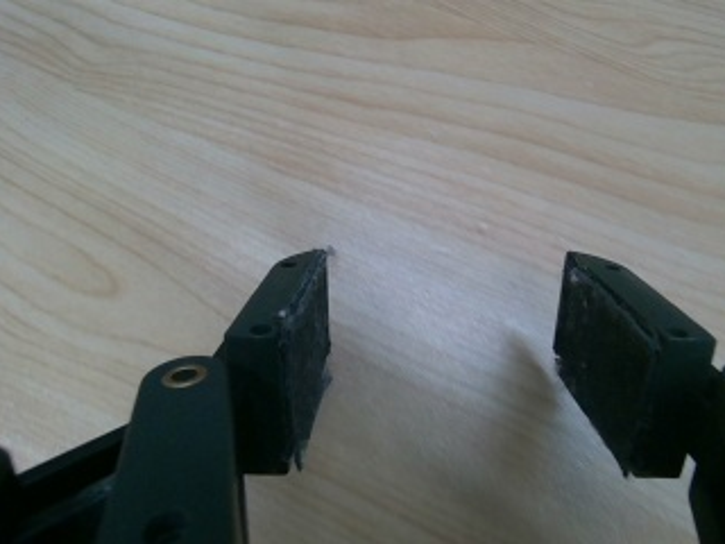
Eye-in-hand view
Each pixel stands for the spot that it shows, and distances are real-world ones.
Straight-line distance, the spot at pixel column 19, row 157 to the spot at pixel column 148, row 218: 4.3 centimetres.
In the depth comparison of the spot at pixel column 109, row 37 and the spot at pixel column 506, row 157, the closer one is the spot at pixel column 506, row 157.
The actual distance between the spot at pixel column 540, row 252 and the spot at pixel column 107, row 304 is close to 10.6 centimetres.
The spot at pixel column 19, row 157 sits 13.9 centimetres from the camera.
